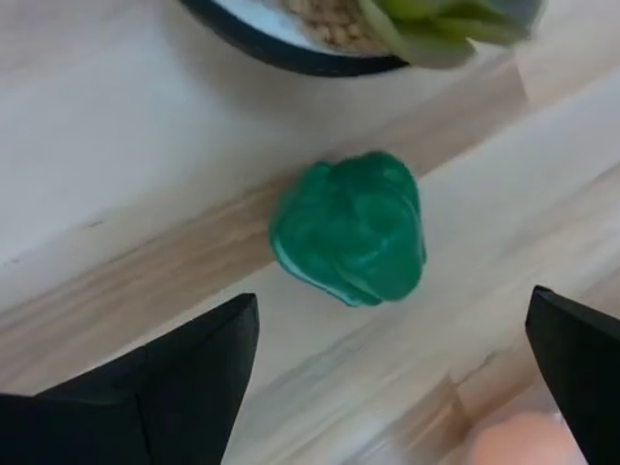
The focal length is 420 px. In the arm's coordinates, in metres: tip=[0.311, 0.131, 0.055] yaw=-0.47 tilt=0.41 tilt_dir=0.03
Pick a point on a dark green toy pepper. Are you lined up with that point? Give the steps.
Dark green toy pepper: pixel (345, 227)
Going straight down, the gripper lands at: (357, 286)
Gap right in the image ≈ -0.006 m
Gap up in the image ≈ 0.019 m
Image right, in the arm's axes = (cos(yaw), sin(yaw)) = (cos(-0.47), sin(-0.47)) = (0.892, -0.453)
Image up, in the arm's axes = (-sin(yaw), cos(yaw)) = (0.453, 0.892)
Move = gap right × image right + gap up × image up = -0.006 × (0.892, -0.453) + 0.019 × (0.453, 0.892) = (0.003, 0.020) m
Target = tip + move = (0.311, 0.131) + (0.003, 0.020) = (0.314, 0.151) m
Length of the move = √(0.003² + 0.020²) = 0.02022 m
Lined up (within 0.02 m)? 0.02022 ≥ 0.02, so no
